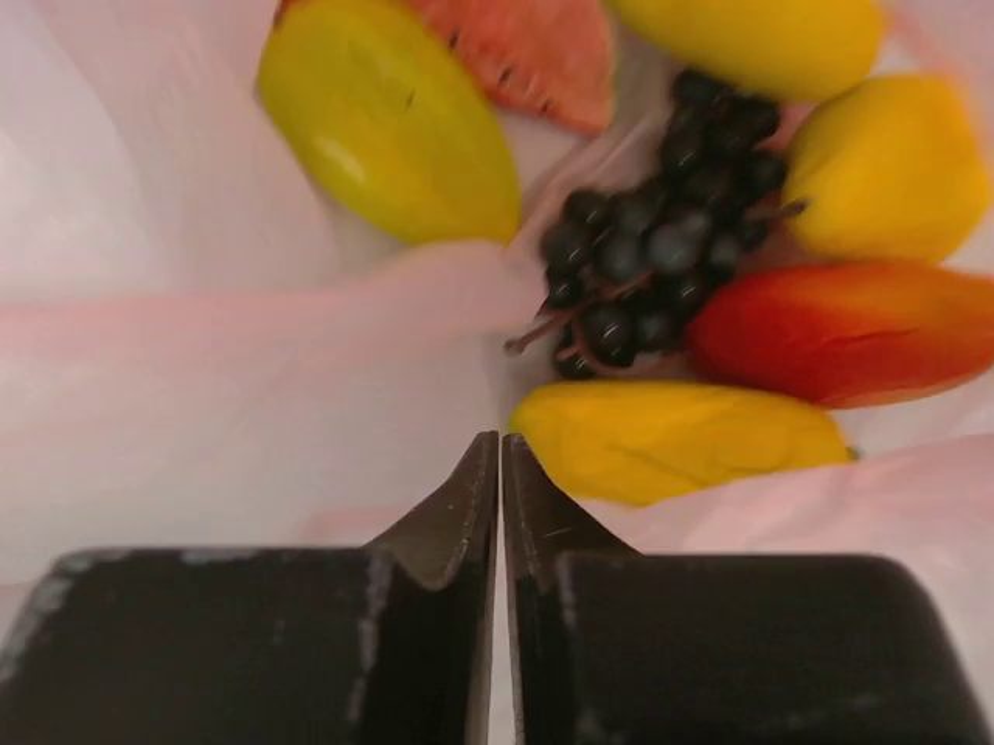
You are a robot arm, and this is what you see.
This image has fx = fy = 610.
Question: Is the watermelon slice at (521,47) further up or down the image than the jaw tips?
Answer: Up.

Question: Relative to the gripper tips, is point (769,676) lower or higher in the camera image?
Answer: Lower.

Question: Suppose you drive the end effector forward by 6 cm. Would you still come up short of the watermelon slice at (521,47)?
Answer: Yes.

